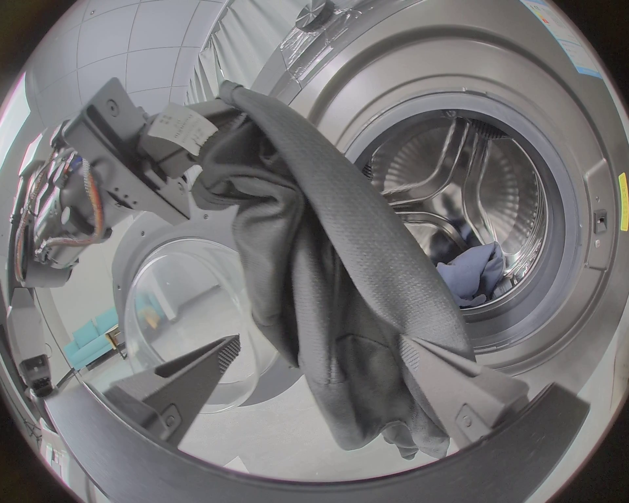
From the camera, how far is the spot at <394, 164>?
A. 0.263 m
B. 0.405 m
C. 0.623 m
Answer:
B
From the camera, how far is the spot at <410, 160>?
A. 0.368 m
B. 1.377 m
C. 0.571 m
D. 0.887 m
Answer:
A
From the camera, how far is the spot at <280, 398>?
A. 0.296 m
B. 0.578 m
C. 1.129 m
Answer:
A
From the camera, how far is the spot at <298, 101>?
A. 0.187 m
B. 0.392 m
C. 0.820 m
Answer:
A
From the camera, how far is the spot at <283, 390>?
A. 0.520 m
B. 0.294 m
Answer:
B
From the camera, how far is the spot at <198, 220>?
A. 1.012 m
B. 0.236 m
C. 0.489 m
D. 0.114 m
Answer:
B
